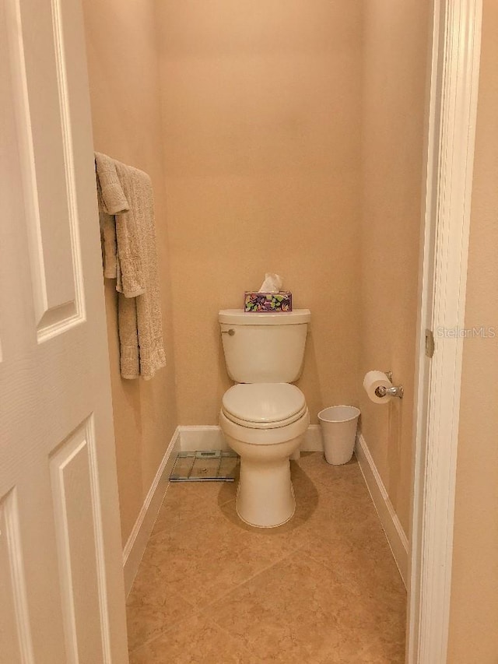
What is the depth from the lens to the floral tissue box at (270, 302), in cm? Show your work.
Edges: (244, 302), (292, 301)
Real size across the view ≈ 23.6 cm
Size in pixels = √((292 − 244)² + (302 − 301)²) = 48 px
Focal length ≈ 490 px
Depth = focal length × real size ÷ size in pixels = 490 × 23.6 ÷ 48 = 240.9 cm
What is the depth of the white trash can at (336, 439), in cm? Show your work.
Edges: (338, 405), (338, 465)
Real size across the view ≈ 30.8 cm
Size in pixels = 465 − 405 = 60 px
Depth = focal length × real size ÷ size in pixels = 490 × 30.8 ÷ 60 = 251.5 cm
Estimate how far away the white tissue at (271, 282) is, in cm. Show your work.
Edges: (260, 287), (282, 287)
Real size across the view ≈ 11.0 cm
Size in pixels = 282 − 260 = 22 px
Depth = focal length × real size ÷ size in pixels = 490 × 11.0 ÷ 22 = 245.0 cm
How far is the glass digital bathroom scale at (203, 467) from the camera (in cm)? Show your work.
Edges: (173, 466), (239, 465)
Real size across the view ≈ 33.9 cm
Size in pixels = √((239 − 173)² + (466 − 465)²) = 66 px
Depth = focal length × real size ÷ size in pixels = 490 × 33.9 ÷ 66 = 251.7 cm
